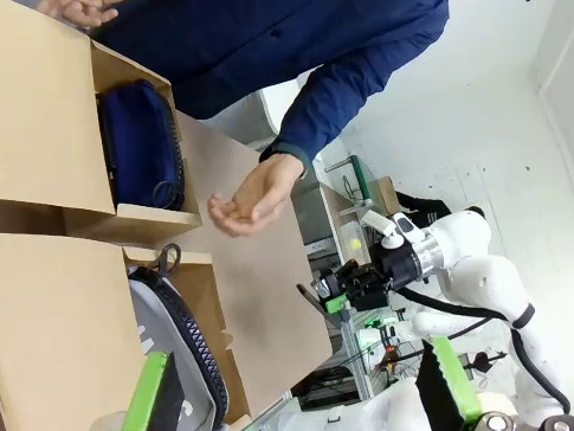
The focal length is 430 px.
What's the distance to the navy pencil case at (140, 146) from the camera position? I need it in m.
The navy pencil case at (140, 146) sits about 0.560 m away.

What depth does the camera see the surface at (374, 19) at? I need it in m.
0.691 m, roughly.

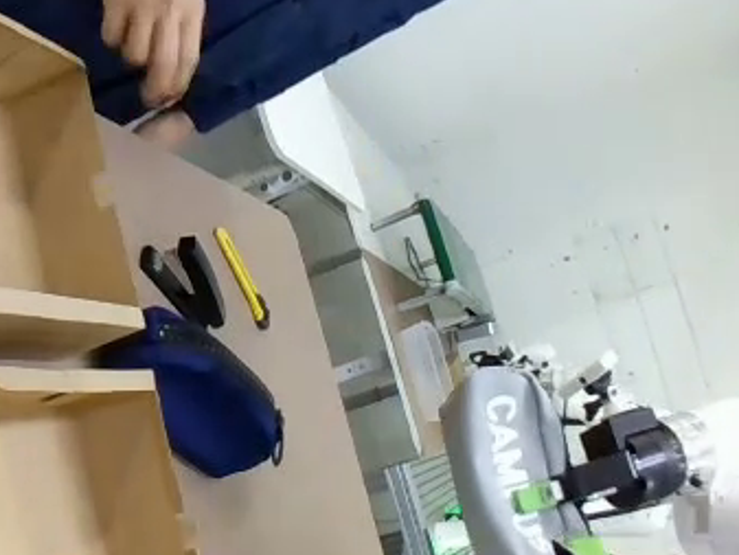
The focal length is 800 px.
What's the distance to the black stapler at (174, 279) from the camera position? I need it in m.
The black stapler at (174, 279) sits about 0.842 m away.

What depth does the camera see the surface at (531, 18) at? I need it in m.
3.054 m, roughly.

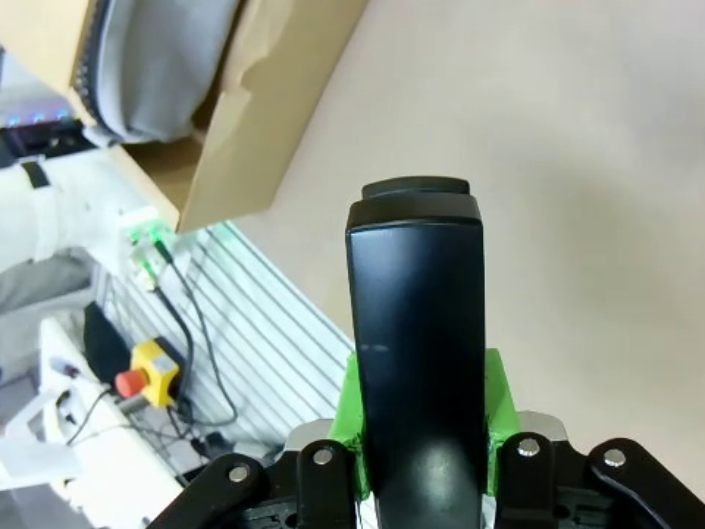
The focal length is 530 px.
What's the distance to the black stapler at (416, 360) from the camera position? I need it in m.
The black stapler at (416, 360) sits about 0.109 m away.

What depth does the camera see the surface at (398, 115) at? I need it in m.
0.315 m, roughly.

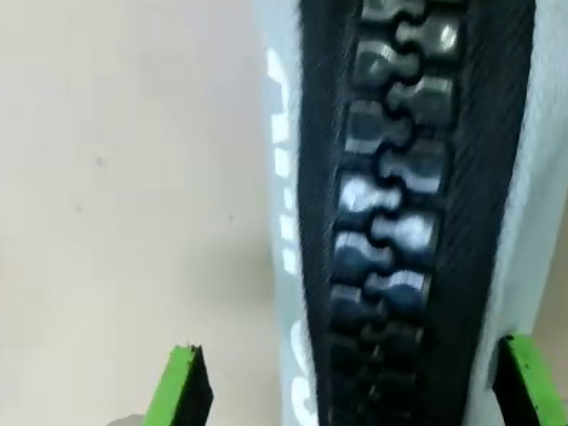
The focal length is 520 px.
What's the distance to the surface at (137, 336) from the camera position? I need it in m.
The surface at (137, 336) sits about 0.227 m away.

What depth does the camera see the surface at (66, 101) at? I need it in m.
0.184 m, roughly.

